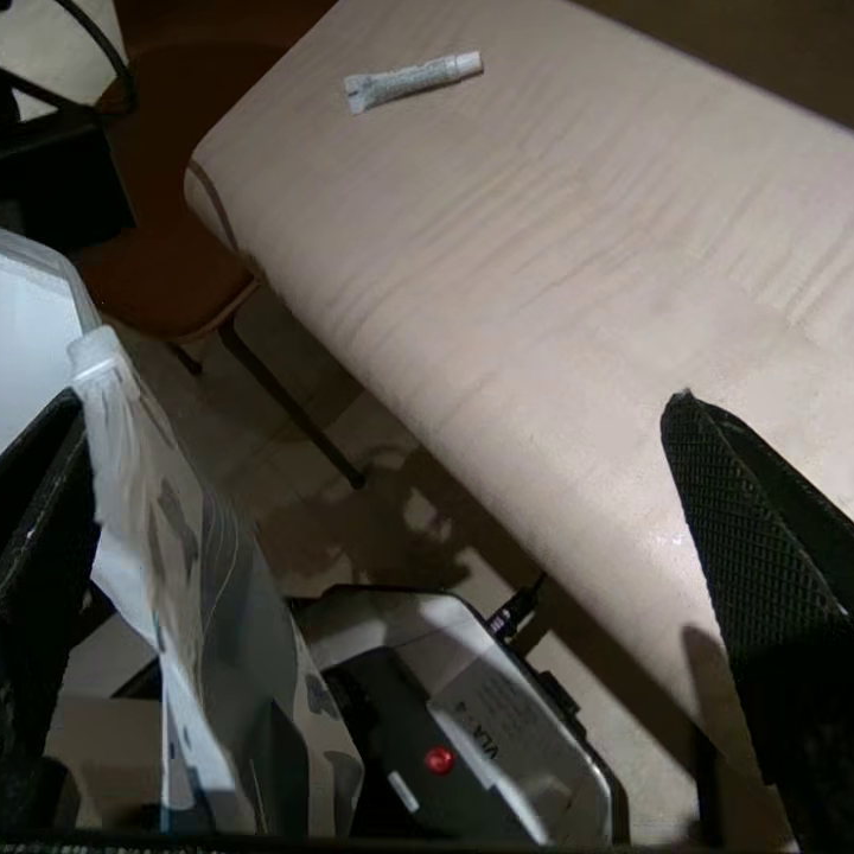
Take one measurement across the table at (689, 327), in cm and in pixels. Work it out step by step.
True size ≈ 23.1 cm
Edge pixels: (568, 592), (791, 104)
Apparent size = √((791 − 568)² + (592 − 104)²) = 537 px
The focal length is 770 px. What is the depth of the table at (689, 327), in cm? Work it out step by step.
Depth = focal length × true size ÷ apparent size = 770 × 23.1 ÷ 537 = 33.1 cm
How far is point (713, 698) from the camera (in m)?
0.272
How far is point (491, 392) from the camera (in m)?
0.343
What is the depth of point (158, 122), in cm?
96.7
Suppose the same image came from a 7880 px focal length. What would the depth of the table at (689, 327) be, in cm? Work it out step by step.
Depth = focal length × true size ÷ apparent size = 7880 × 23.1 ÷ 537 = 339.0 cm
